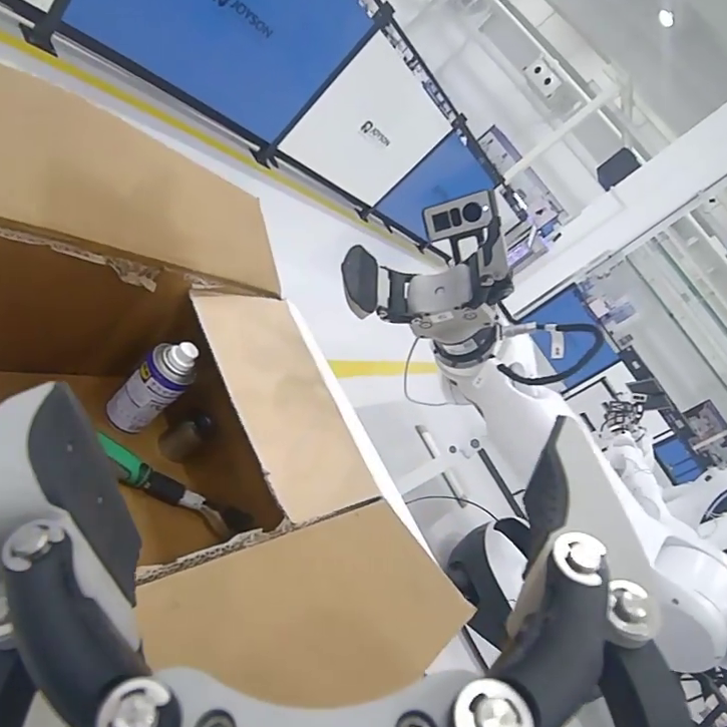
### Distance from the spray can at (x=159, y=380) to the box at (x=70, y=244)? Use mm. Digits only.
129

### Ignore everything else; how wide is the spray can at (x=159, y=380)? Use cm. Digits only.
4

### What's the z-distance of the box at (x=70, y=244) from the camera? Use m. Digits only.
0.33

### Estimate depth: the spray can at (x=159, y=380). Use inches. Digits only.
16

